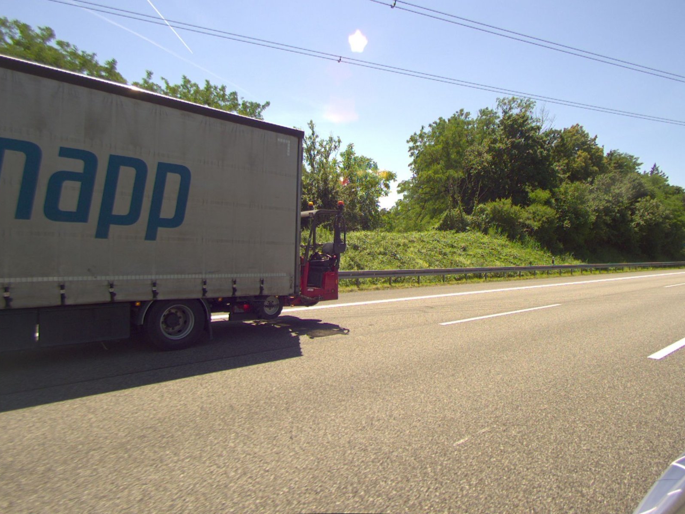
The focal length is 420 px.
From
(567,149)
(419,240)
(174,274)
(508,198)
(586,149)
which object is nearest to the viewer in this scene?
(174,274)

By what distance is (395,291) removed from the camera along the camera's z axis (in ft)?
52.4

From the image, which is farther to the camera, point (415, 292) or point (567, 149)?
point (567, 149)

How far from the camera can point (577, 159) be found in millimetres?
55565

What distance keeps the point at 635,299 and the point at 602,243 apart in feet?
148

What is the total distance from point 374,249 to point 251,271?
672 inches

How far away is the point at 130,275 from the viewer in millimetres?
5983

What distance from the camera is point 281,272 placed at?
7.61 meters

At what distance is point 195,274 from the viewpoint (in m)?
6.58

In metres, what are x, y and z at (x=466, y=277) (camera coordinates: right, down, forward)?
(7.33, 1.16, 25.17)

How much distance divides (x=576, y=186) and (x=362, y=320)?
40.7 meters

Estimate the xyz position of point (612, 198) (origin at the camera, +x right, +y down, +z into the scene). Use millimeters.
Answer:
(32050, -6657, 50092)

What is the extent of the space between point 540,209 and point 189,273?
1536 inches

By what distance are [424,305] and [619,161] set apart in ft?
232

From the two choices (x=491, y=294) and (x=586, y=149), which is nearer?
(x=491, y=294)

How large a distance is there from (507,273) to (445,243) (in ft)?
17.4

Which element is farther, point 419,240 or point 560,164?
point 560,164

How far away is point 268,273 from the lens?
745 cm

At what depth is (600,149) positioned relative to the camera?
56.7 metres

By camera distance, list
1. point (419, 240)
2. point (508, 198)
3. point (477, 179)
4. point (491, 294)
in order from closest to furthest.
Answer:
point (491, 294)
point (419, 240)
point (508, 198)
point (477, 179)

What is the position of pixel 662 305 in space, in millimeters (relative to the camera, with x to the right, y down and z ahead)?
(9269, 1345, 12264)

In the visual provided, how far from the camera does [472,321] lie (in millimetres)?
9207

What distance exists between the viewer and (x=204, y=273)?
6.69 meters
